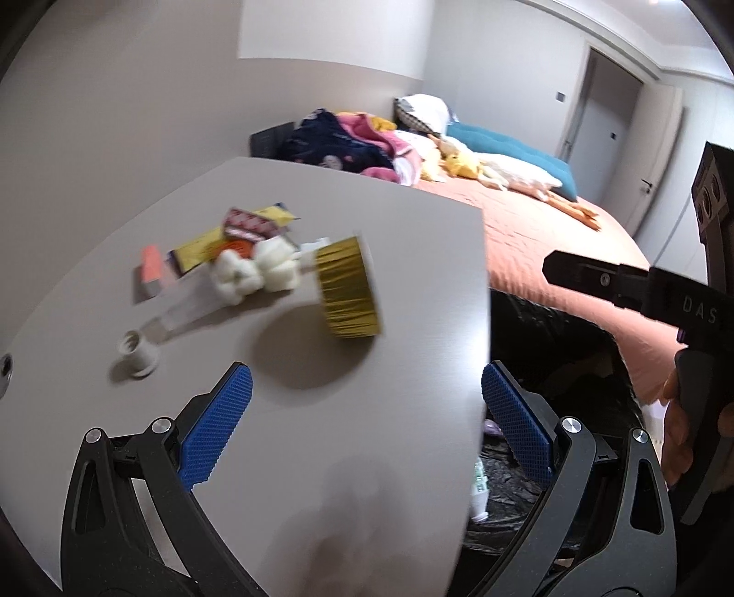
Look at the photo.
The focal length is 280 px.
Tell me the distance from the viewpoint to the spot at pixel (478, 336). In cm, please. That's 24.1 cm.
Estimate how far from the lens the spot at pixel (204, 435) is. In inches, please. Around 2.7 in.
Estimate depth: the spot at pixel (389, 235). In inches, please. Somewhere near 13.3 in.
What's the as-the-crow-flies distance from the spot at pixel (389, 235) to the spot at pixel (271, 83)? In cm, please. Looks like 49.5 cm.
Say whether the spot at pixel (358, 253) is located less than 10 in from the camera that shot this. yes
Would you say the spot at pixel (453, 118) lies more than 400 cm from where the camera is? no
